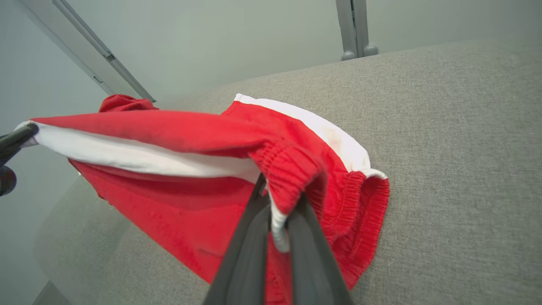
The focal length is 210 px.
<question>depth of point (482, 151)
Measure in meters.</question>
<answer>~0.166 m</answer>
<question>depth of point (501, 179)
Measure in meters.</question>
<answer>~0.149 m</answer>
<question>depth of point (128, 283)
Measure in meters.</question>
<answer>~0.227 m</answer>
